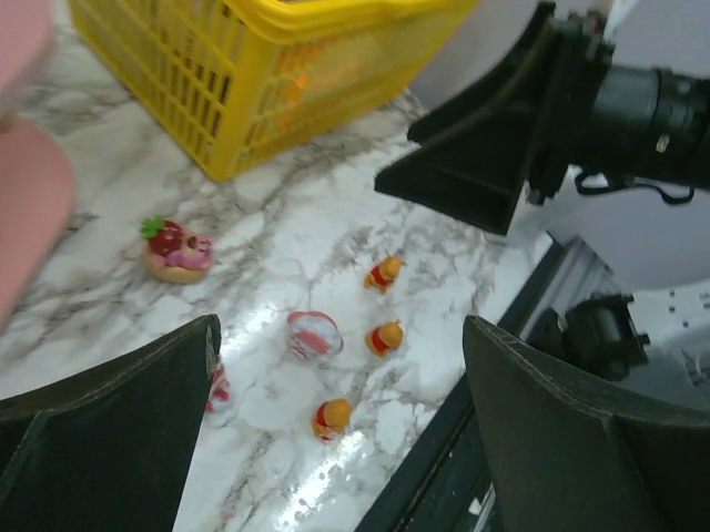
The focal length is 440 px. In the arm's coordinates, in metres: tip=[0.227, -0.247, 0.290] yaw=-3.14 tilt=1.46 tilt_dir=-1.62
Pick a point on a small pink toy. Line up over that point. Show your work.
Small pink toy: pixel (314, 335)
Where the gripper would land: (211, 456)
Gap right in the picture ≈ 0.065 m
Gap up in the picture ≈ 0.101 m
Picture right, in the arm's axes = (cos(yaw), sin(yaw)) = (cos(-3.14), sin(-3.14)) = (-1.000, -0.002)
Picture up, in the arm's axes = (-sin(yaw), cos(yaw)) = (0.002, -1.000)
Move = gap right × picture right + gap up × picture up = 0.065 × (-1.000, -0.002) + 0.101 × (0.002, -1.000) = (-0.065, -0.101) m
Goal = tip + move = (0.227, -0.247) + (-0.065, -0.101) = (0.162, -0.348) m
Distance to move = √((-0.065)² + (-0.101)²) = 0.120 m
Lined up already (within 0.02 m)? 0.120 ≥ 0.02, so no
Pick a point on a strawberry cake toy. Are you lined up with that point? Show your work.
Strawberry cake toy: pixel (175, 254)
Where the gripper would land: (211, 456)
Gap right in the picture ≈ -0.067 m
Gap up in the picture ≈ 0.160 m
Picture right, in the arm's axes = (cos(yaw), sin(yaw)) = (cos(-3.14), sin(-3.14)) = (-1.000, -0.002)
Picture up, in the arm's axes = (-sin(yaw), cos(yaw)) = (0.002, -1.000)
Move = gap right × picture right + gap up × picture up = -0.067 × (-1.000, -0.002) + 0.160 × (0.002, -1.000) = (0.067, -0.160) m
Goal = tip + move = (0.227, -0.247) + (0.067, -0.160) = (0.294, -0.407) m
Distance to move = √(0.067² + (-0.160)²) = 0.173 m
Lined up (within 0.02 m)? 0.173 ≥ 0.02, so no
